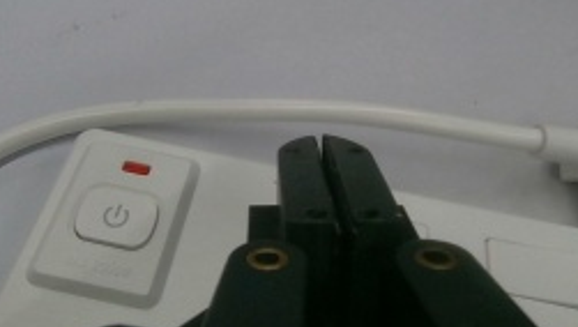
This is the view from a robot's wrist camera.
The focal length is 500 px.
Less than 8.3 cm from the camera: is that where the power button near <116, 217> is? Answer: no
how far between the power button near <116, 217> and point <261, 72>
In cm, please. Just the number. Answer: 8.5
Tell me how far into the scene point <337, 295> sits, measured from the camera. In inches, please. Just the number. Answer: 3.1
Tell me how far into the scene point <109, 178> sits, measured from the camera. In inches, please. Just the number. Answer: 4.7
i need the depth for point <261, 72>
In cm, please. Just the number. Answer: 17.9
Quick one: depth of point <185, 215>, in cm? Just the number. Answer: 11.8
